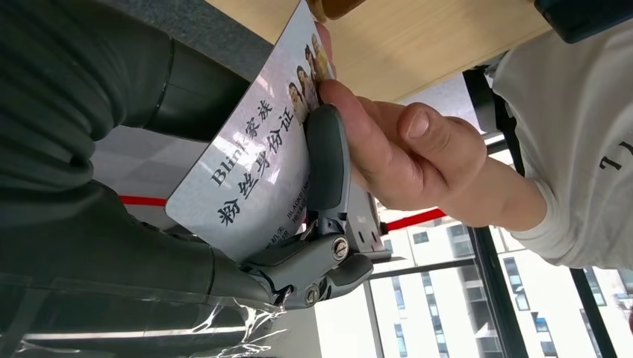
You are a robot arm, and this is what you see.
Operator: Checking: how far is the spot at (372, 93) from my camera right now?
[1] 23 in
[2] 38 in
Robot: 1
Operator: I'd like to know the distance between the spot at (372, 93) and the spot at (263, 52).
[1] 65 in
[2] 46 in
[3] 23 in
[4] 32 in
Robot: 2
Operator: From this vantage point, how far off is the spot at (263, 52)?
[1] 136 in
[2] 62 in
Robot: 2
